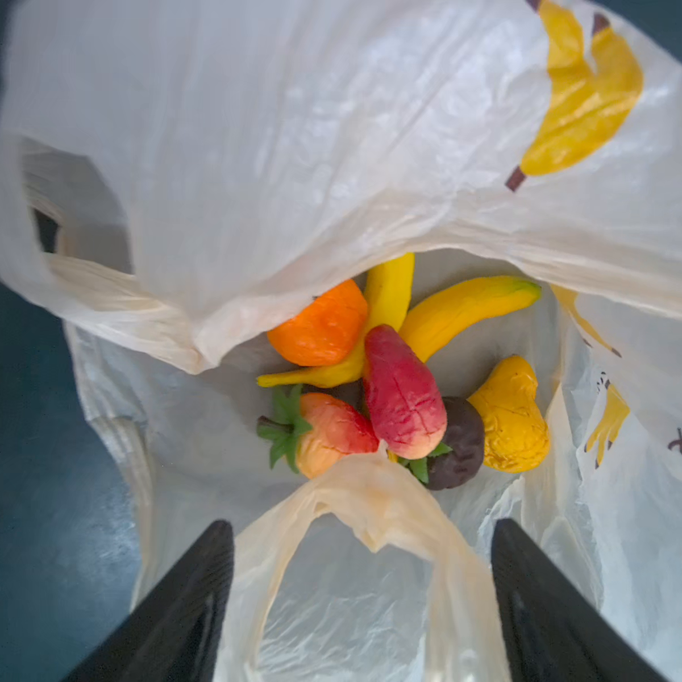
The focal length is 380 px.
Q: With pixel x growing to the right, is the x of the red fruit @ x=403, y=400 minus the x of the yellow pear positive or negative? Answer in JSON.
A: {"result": "negative"}
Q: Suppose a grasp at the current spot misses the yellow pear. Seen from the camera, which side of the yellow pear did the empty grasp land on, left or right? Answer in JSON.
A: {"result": "left"}
